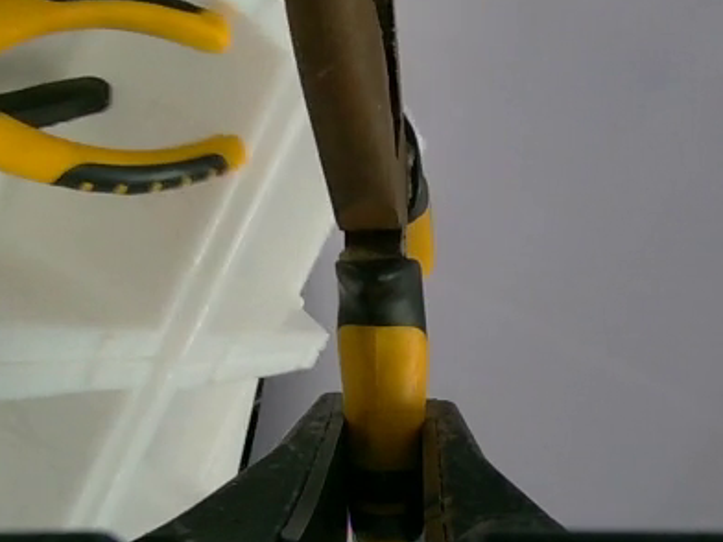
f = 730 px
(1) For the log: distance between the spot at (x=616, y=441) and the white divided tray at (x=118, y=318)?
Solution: About 305 mm
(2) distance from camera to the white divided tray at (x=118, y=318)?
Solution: About 243 mm
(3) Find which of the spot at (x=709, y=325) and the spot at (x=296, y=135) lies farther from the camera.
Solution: The spot at (x=709, y=325)
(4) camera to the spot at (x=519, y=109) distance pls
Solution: About 388 mm
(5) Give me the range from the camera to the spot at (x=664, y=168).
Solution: About 357 mm
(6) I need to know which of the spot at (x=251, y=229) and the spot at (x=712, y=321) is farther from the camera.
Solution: The spot at (x=712, y=321)
